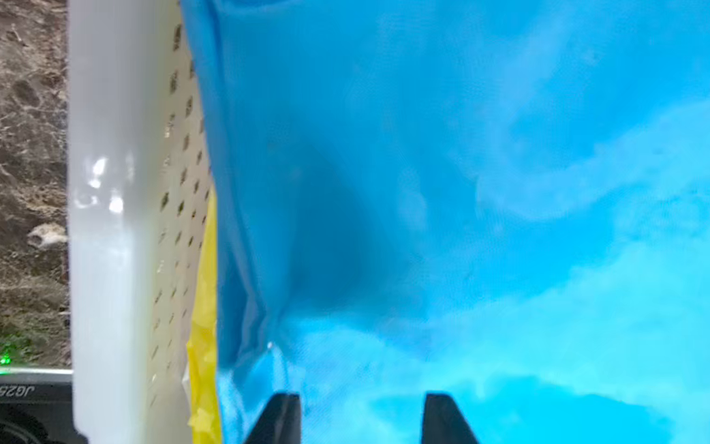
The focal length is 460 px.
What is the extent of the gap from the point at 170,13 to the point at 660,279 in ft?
0.435

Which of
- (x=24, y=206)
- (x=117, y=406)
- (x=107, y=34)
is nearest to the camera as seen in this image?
(x=107, y=34)

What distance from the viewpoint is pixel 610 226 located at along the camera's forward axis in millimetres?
109

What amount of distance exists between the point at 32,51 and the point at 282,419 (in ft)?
0.580

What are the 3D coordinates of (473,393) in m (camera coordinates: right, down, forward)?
(0.035, 0.046, 0.142)

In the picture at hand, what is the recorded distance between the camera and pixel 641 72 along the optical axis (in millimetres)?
88

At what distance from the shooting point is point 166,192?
4.56 inches

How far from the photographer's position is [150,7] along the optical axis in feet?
0.285

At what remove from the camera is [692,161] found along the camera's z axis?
100 millimetres

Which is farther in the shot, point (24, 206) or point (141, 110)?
point (24, 206)

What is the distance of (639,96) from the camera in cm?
9.1

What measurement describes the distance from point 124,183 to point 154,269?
0.028 metres

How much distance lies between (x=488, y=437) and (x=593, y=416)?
3.5 cm

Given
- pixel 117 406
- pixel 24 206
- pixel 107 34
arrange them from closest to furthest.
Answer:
pixel 107 34
pixel 117 406
pixel 24 206

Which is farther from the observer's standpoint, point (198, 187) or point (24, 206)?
point (24, 206)

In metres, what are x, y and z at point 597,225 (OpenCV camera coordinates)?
(0.057, 0.000, 0.108)

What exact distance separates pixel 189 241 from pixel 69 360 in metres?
0.171

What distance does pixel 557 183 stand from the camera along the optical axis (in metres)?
0.101

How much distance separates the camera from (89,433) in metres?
0.140

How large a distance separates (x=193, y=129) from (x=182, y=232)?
0.106ft

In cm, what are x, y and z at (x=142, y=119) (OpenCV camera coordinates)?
(-4.6, -2.1, 9.7)

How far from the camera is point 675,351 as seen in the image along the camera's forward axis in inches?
5.46
